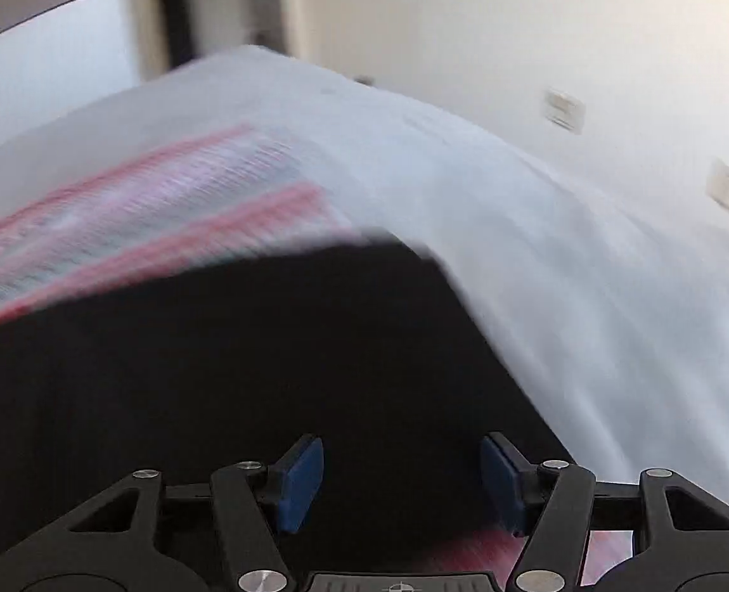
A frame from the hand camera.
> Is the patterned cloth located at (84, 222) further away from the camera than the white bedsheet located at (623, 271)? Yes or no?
Yes.
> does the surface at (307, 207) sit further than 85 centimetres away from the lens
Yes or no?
No.
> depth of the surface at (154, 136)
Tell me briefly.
Estimated at 64.4 centimetres.
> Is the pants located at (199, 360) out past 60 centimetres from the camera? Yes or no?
No.
